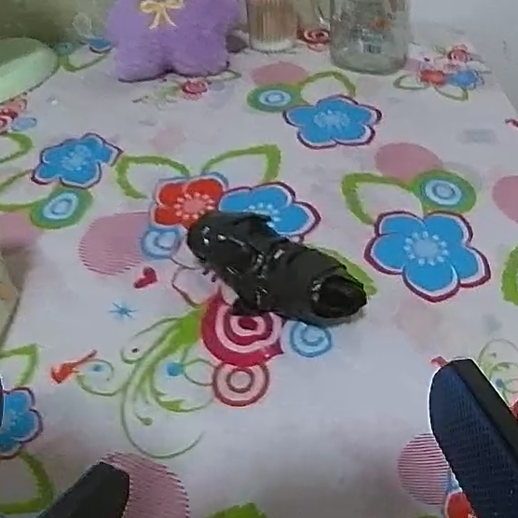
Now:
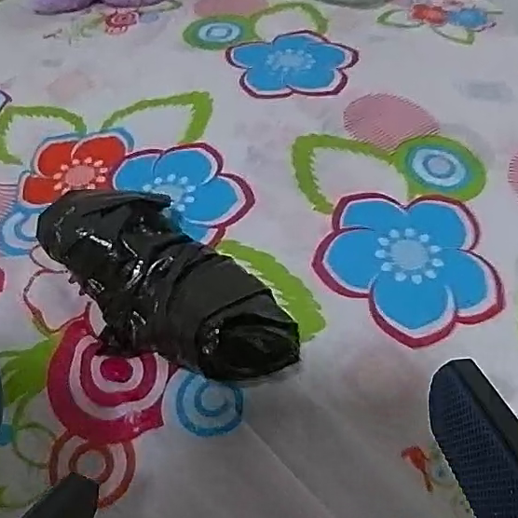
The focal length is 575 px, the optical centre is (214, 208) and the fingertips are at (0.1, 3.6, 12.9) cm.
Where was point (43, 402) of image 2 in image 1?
[200, 345]
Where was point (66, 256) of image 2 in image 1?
[209, 253]
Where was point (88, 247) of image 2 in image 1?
[225, 245]
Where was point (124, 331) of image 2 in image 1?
[251, 299]
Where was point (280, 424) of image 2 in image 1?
[358, 347]
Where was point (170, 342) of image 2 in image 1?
[285, 303]
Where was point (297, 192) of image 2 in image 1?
[348, 212]
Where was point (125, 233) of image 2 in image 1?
[251, 235]
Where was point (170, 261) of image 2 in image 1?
[281, 252]
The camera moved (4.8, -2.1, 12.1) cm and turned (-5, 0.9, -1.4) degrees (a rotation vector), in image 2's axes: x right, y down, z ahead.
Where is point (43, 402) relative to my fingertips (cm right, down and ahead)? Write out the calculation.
Same point in image 1: (200, 345)
Lens distortion: too large to triangulate
Estimated depth ≈ 19.1 cm
Right of the camera ≈ -6.1 cm
Down from the camera ≈ 6.9 cm
Offset = (right, down, depth) - fingertips = (-6.1, 6.9, 19.1) - (0.1, 3.6, 12.9) = (-6.2, 3.3, 6.2) cm
Would the fingertips close on that exact spot? no
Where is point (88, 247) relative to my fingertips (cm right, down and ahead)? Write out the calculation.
Same point in image 1: (225, 245)
Lens distortion: small
Corrected for the turn = (225, 245) rotated by (5, -0.9, 1.4) degrees = (216, 195)
Disparity in x = 216 - 88 = 128 px
Pixels from centre = 216 - 214 = 2 px
Depth = (focal length × move right - pixels from centre × move ahead) / disparity = (575 × 4.8 - 2 × 12.1) / 128 = (2760 - 24.2) / 128 = 2735.8 / 128 = 21.4 cm
Right of the camera = (x - centre x) × depth / focal length = (88 - 214) × 21.4 / 575 = -4.7 cm
Down from the camera = (y - centre y) × depth / focal length = (247 - 208) × 21.4 / 575 = 1.5 cm
Offset = (right, down, depth) - fingertips = (-4.7, 1.5, 21.4) - (0.1, 3.6, 12.9) = (-4.8, -2.1, 8.5) cm
Would the fingertips close on that exact spot? no
